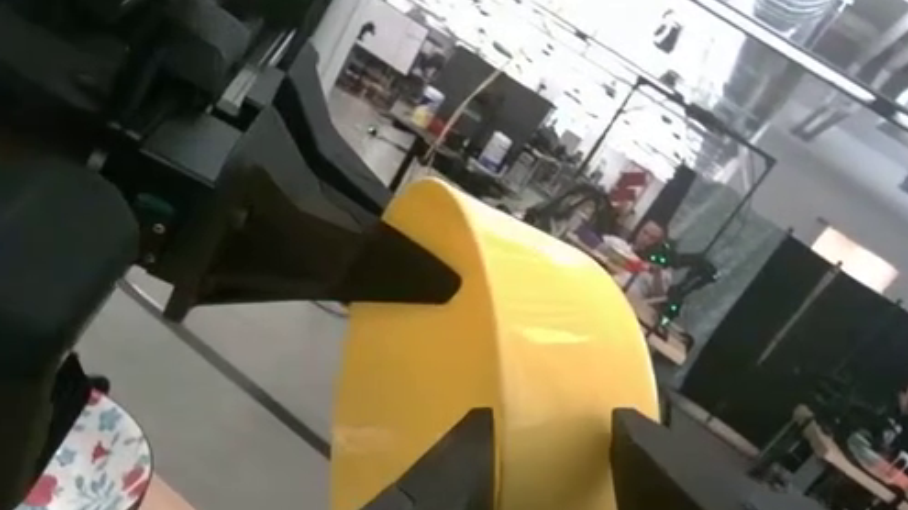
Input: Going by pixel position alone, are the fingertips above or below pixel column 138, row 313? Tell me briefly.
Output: In the photo, the fingertips are below pixel column 138, row 313.
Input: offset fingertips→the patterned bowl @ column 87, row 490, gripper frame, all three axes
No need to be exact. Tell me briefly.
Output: 9 in left, 6 in down and 7 in forward, relative to the hand.
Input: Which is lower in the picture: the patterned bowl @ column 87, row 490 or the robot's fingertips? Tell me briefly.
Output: The patterned bowl @ column 87, row 490 is lower in the picture.
